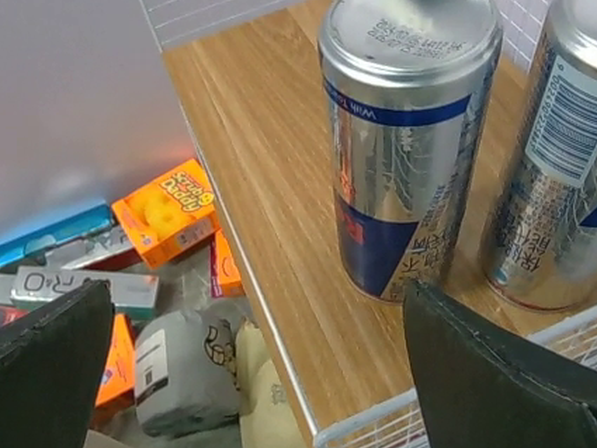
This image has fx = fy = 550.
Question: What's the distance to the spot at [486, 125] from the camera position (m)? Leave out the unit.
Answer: 0.311

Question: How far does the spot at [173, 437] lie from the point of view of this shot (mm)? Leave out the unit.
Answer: 640

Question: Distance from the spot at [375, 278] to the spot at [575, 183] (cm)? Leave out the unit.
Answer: 9.0

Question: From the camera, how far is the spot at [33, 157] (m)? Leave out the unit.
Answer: 0.689

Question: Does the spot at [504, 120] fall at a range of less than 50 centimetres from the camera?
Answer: Yes

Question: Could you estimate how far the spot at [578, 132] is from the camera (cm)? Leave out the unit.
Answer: 16.2

